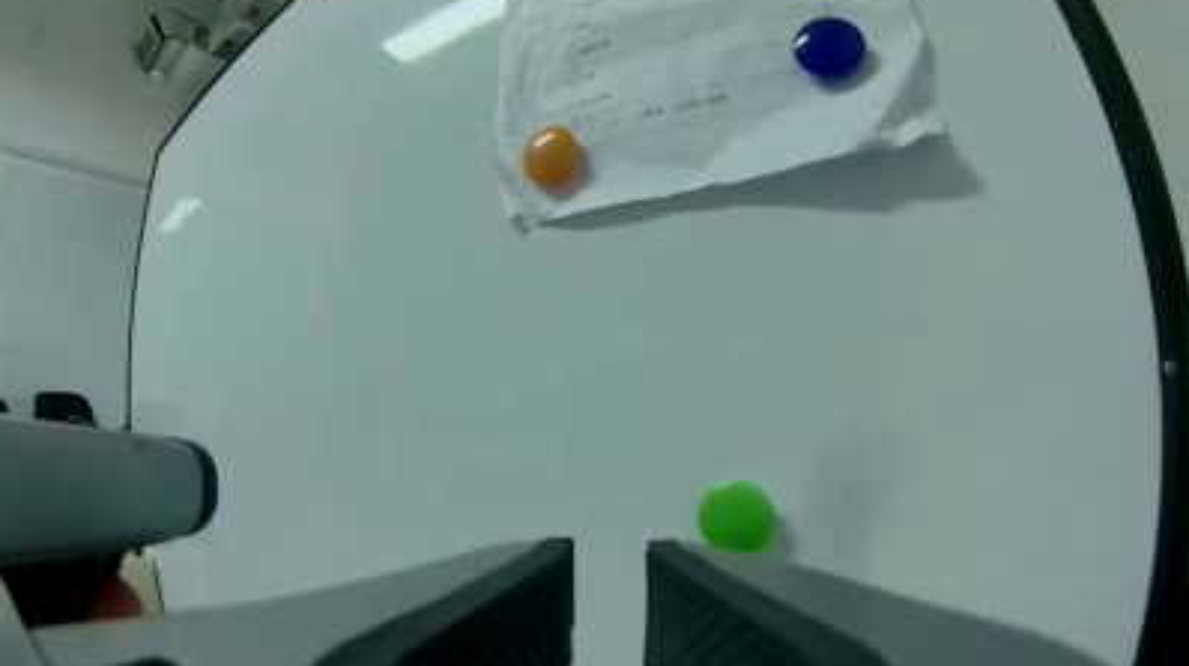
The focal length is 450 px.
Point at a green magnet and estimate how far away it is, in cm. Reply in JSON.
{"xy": [736, 515], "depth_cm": 15.7}
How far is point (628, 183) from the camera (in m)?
0.197
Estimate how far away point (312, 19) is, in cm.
36.5
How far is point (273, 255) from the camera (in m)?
0.332
